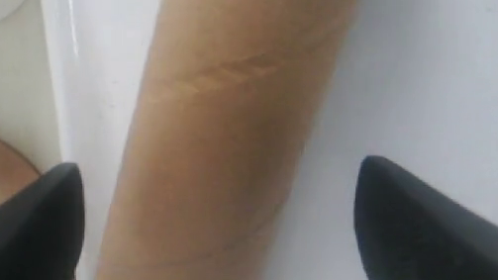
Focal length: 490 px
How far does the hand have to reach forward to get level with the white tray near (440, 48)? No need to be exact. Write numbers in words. Thirty-three millimetres.
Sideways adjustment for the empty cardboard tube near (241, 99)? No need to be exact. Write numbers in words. Right: three millimetres.
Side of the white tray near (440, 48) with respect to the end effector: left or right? Right.
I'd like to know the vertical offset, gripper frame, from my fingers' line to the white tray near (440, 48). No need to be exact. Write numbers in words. Up: thirty-three millimetres.
